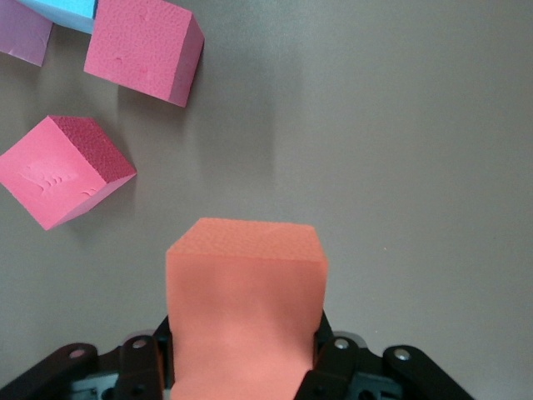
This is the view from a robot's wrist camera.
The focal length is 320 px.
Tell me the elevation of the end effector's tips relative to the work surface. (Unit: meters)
0.147 m.
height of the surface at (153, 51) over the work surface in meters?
0.060 m.
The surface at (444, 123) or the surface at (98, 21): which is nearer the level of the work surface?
The surface at (444, 123).
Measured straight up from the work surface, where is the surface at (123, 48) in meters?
0.060 m.
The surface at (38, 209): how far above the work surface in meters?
0.060 m.
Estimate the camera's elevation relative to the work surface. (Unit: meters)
0.294 m.
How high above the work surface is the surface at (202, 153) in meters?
0.000 m.
